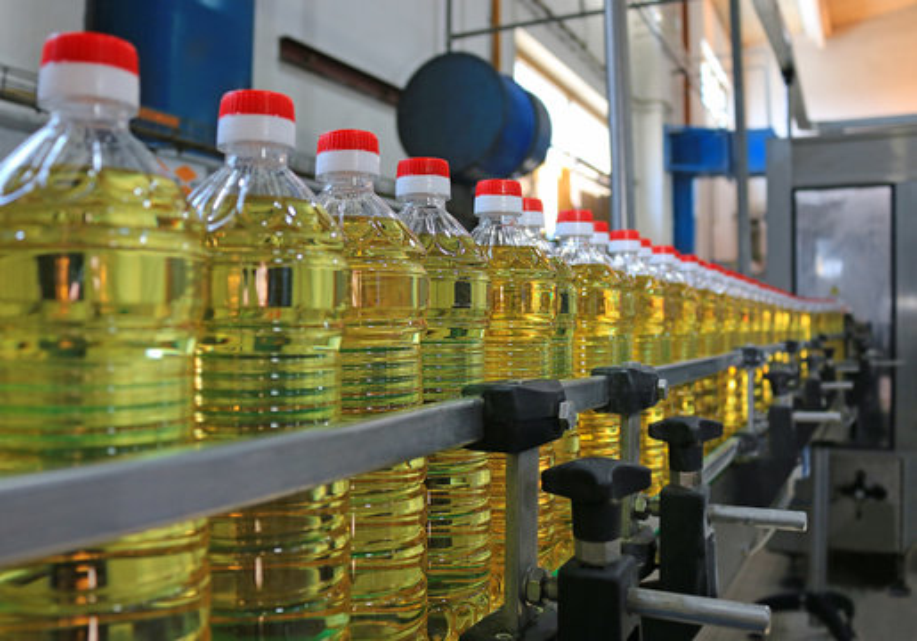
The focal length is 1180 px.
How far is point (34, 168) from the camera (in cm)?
51.5
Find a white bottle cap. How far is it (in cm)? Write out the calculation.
Location: (88, 70)
Endpoints: (41, 66), (137, 73)
Size in the image = √((137 − 41)² + (73 − 66)²) = 96 px
True size ≈ 3.8 cm
Distance from the camera = focal length × true size / size in the image = 1180 × 3.8 / 96 = 46.7 cm
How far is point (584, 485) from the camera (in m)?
0.588
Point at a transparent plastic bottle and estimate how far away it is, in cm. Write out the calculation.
Location: (515, 337)
Endpoints: (501, 600), (511, 180)
Size in the image = √((511 − 501)² + (600 − 180)²) = 420 px
True size ≈ 28.1 cm
Distance from the camera = focal length × true size / size in the image = 1180 × 28.1 / 420 = 78.9 cm
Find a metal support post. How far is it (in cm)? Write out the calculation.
Location: (519, 536)
Endpoints: (515, 632), (526, 451)
Size in the image = √((526 − 515)² + (632 − 451)²) = 181 px
True size ≈ 9.7 cm
Distance from the camera = focal length × true size / size in the image = 1180 × 9.7 / 181 = 63.2 cm
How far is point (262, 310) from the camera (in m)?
0.565
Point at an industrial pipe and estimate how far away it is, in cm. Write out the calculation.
Location: (698, 609)
Endpoints: (627, 599), (770, 620)
Size in the image = √((770 − 627)² + (620 − 599)²) = 145 px
True size ≈ 7.4 cm
Distance from the camera = focal length × true size / size in the image = 1180 × 7.4 / 145 = 60.2 cm
